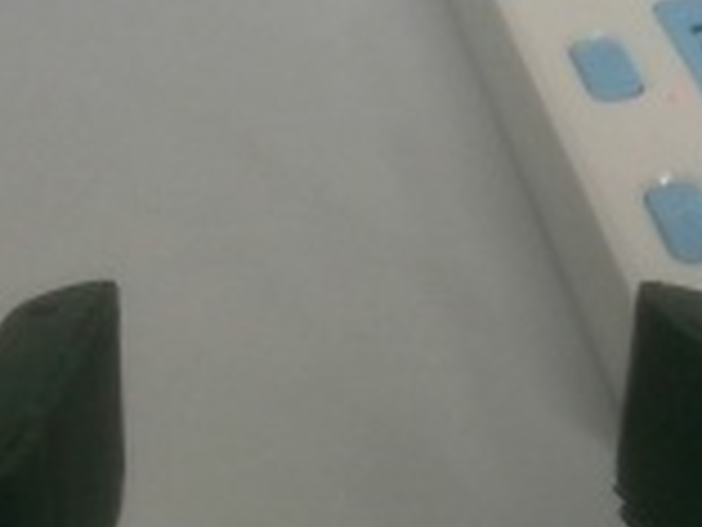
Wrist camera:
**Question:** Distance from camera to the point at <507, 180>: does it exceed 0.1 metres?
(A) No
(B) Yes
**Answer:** (B)

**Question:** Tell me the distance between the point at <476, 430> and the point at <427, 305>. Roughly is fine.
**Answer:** 0.03 metres

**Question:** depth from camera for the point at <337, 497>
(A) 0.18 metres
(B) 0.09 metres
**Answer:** (A)

